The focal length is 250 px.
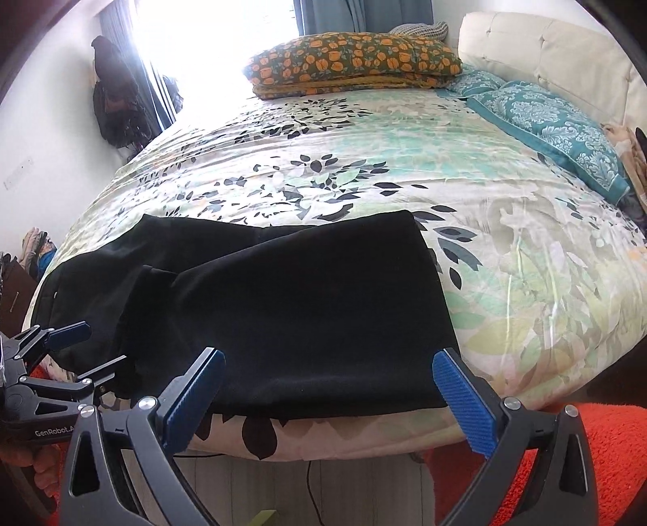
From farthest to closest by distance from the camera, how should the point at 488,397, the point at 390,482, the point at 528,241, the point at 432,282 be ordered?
1. the point at 390,482
2. the point at 528,241
3. the point at 432,282
4. the point at 488,397

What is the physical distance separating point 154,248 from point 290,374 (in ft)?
0.804

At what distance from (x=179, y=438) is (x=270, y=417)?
111 mm

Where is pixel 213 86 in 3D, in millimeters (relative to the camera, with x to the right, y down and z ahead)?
(-1456, -2449, 2232)

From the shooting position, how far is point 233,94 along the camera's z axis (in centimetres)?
130.1

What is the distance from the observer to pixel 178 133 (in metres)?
0.838

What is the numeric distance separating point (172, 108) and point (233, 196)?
303.9 centimetres

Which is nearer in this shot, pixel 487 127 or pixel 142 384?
pixel 142 384

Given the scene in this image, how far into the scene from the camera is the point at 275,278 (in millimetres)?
207

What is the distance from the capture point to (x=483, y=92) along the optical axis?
0.600 m

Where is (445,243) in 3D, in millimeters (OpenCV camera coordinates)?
(124, -36, 241)

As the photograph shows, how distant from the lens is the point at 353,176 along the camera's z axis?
0.359 meters

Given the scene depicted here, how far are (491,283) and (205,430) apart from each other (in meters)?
0.288

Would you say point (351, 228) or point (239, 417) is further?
point (351, 228)

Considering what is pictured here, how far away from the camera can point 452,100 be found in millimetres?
680

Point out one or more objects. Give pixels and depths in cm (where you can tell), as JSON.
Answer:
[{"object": "floral cover", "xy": [364, 170], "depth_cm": 36.8}, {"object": "orange rug", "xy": [607, 453]}, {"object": "folded orange-flowered blanket", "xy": [356, 65], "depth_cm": 73.7}, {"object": "cream headboard", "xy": [546, 53]}]

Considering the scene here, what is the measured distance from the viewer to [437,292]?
195mm

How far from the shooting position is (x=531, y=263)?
204 mm
